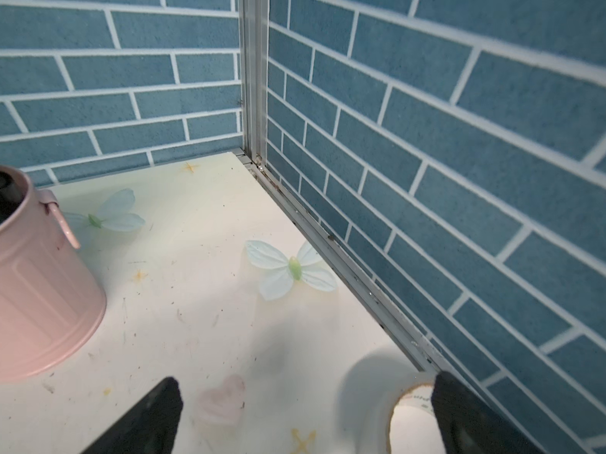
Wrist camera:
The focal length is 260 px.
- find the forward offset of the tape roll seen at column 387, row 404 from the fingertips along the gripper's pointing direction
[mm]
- Roughly 49 mm.
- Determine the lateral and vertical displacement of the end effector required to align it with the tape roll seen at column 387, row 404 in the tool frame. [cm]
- It's 5.9 cm to the right and 8.8 cm down.
